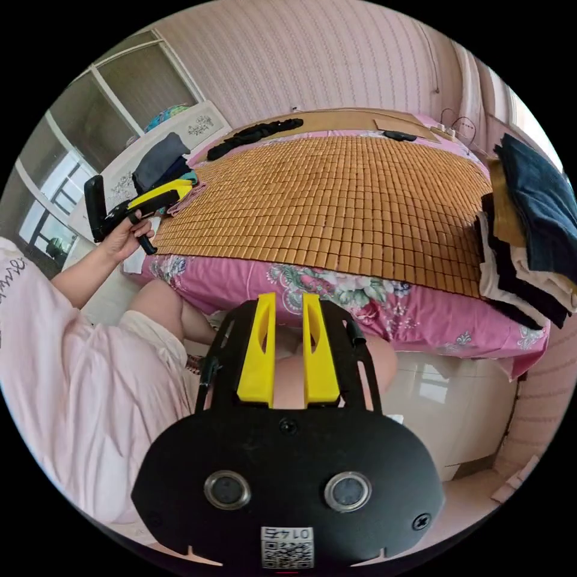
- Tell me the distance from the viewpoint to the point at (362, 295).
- Roughly 11.6 inches.
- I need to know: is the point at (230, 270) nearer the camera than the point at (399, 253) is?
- No.
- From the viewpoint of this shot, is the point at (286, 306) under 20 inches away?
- Yes.
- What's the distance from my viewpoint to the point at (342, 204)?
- Roughly 15.3 inches.
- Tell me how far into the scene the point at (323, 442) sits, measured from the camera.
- Roughly 1.5 inches.
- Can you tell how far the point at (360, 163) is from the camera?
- Roughly 17.7 inches.
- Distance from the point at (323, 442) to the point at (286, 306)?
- Roughly 12.3 inches.
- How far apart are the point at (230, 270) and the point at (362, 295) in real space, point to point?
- Roughly 12.2 inches.
